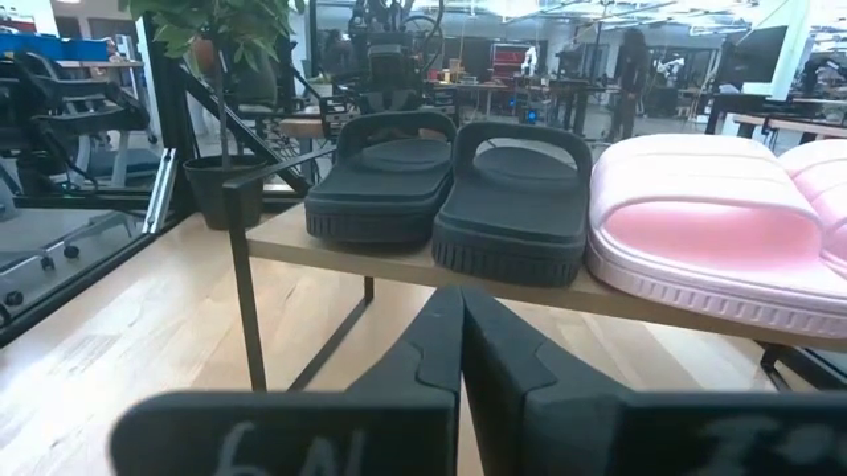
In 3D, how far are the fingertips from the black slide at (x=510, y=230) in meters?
0.097

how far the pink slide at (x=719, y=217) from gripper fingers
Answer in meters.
0.159

